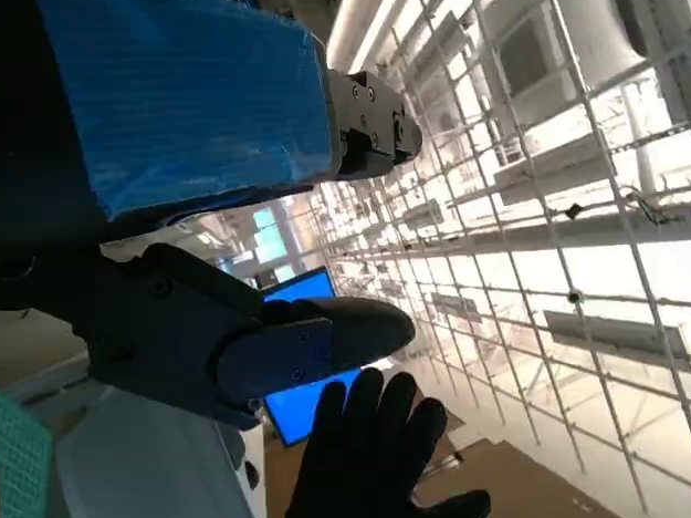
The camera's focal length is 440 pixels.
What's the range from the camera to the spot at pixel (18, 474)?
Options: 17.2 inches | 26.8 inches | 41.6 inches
17.2 inches
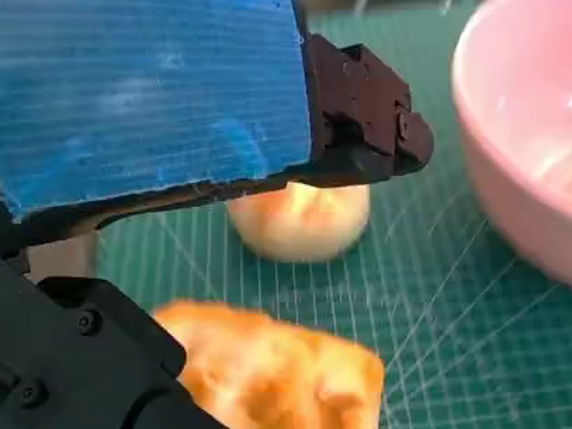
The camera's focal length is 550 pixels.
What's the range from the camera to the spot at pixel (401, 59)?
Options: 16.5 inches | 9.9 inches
16.5 inches
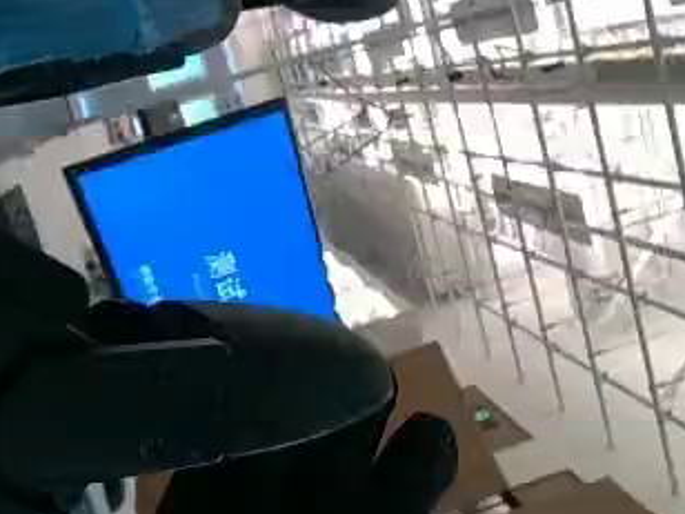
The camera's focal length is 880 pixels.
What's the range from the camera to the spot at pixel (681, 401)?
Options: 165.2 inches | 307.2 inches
165.2 inches
